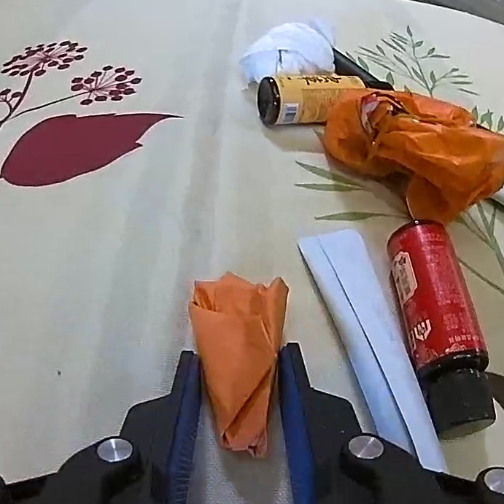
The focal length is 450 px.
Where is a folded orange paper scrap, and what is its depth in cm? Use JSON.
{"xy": [240, 347], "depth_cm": 11.8}
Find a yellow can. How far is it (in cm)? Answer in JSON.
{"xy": [309, 99], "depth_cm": 19.7}
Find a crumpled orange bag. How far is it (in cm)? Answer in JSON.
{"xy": [422, 154], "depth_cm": 13.9}
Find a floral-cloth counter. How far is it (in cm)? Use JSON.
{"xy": [57, 274], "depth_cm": 14.6}
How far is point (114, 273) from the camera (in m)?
0.148
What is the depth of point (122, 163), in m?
0.185
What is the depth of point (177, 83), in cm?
23.2
